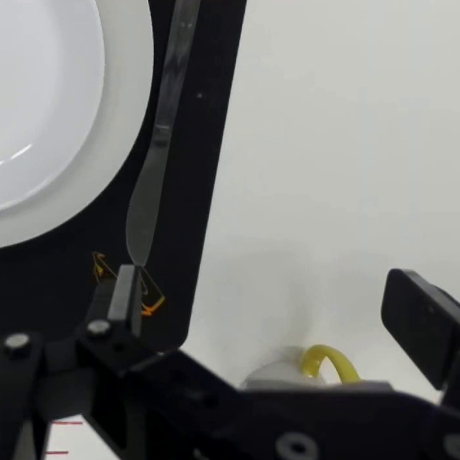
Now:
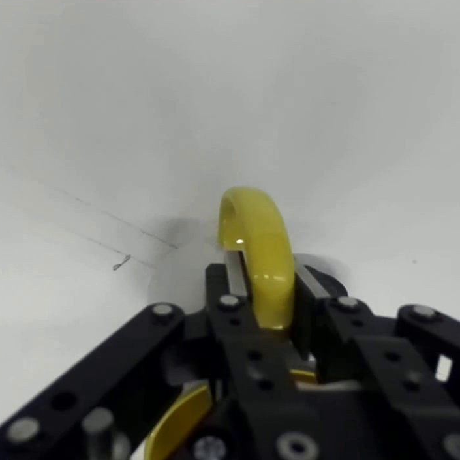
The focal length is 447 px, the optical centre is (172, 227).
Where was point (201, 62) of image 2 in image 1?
[351, 271]
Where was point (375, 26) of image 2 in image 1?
[452, 258]
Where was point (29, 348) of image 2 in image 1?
hidden
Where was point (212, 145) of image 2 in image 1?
[348, 316]
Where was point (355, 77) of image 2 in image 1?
[437, 284]
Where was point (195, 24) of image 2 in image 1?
[352, 252]
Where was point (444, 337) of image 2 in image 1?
on the gripper
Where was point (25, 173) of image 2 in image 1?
[234, 325]
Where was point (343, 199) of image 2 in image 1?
hidden
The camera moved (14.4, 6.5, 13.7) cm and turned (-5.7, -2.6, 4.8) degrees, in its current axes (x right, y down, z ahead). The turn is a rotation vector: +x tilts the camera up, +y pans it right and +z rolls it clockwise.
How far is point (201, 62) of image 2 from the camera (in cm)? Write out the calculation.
Same point in image 1: (351, 271)
Lens distortion: small
With the camera's turn undone = (351, 271) rotated by (5.7, 2.6, -4.8) degrees = (376, 211)
Shift in x = 376 − 201 = 175 px
Pixels from centre = 376 − 172 = 204 px
Depth = (focal length × move right − pixels from centre × move ahead) / shift = (447 × 14.4 − 204 × 13.7) / 175 = (6436.8 − 2794.8) / 175 = 3642 / 175 = 20.8 cm
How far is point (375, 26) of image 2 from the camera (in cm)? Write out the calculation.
Same point in image 1: (452, 258)
Lens distortion: small
With the camera's turn undone = (452, 258) rotated by (5.7, 2.6, -4.8) degrees = (481, 189)
Shift in y = 189 − 26 = 163 px
Pixels from centre = 189 − 227 = -38 px
Depth = (focal length × move down − pixels from centre × move ahead) / shift = (447 × 6.5 − (-38) × 13.7) / 163 = (2905.5 − (-520.6)) / 163 = 3426.1 / 163 = 21.0 cm
